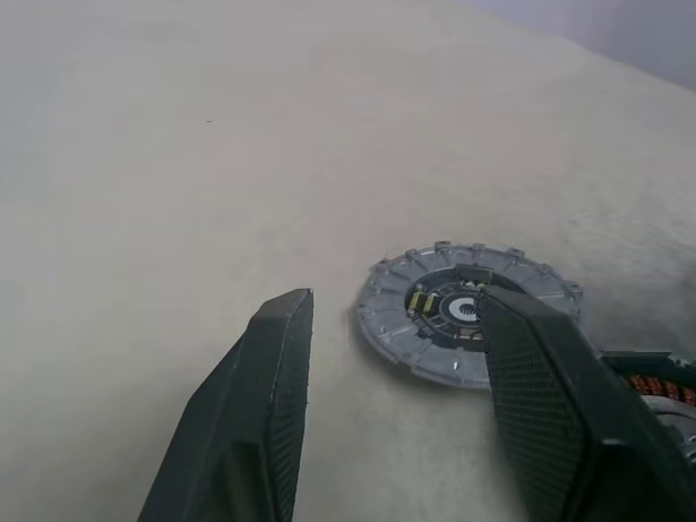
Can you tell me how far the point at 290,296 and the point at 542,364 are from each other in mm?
55

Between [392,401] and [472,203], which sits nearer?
[392,401]

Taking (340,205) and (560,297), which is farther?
(340,205)

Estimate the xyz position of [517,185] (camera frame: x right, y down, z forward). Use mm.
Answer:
(102, -46, 270)

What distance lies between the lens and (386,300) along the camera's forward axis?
16.7cm

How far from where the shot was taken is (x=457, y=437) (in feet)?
0.460

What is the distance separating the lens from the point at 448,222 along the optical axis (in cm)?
23.1

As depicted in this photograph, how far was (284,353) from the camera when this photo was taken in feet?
0.240

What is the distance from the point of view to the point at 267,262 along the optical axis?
0.624ft

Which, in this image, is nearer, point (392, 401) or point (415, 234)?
point (392, 401)

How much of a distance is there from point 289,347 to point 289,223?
13.9 centimetres

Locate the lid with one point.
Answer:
(470, 311)

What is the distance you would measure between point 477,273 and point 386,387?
67mm

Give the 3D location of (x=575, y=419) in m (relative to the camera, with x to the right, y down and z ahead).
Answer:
(0.031, 0.022, 0.061)

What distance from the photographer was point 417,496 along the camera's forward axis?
12.4 cm

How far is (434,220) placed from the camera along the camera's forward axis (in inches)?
9.04

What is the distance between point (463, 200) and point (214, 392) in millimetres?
206

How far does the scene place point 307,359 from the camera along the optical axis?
0.104m
